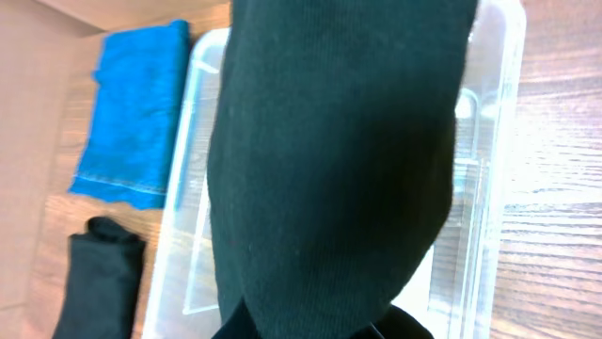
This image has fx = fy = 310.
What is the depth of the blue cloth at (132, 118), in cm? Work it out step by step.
Real span ≈ 27.6 cm
Edges: (116, 200), (152, 27)
Span in the image = √((152 − 116)² + (200 − 27)²) = 177 px
Distance = focal length × real span ÷ span in the image = 310 × 27.6 ÷ 177 = 48.3 cm
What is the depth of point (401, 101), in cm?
7.4
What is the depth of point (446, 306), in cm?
29.0
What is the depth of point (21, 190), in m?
0.666
